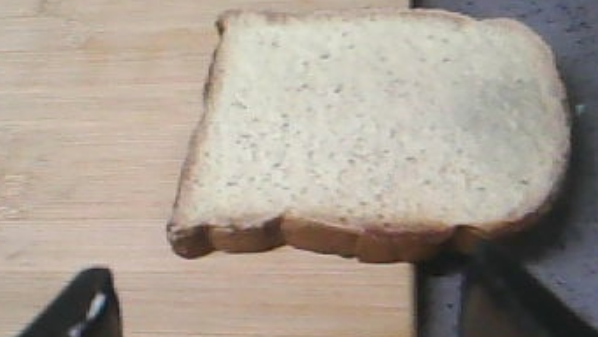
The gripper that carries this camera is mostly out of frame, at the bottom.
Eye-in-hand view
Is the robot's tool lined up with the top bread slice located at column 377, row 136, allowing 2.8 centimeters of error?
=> no
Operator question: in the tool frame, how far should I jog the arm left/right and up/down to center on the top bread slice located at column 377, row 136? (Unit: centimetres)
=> 3.1 to the right and 5.7 down
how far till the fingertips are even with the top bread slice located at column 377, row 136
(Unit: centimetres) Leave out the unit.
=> 19.1
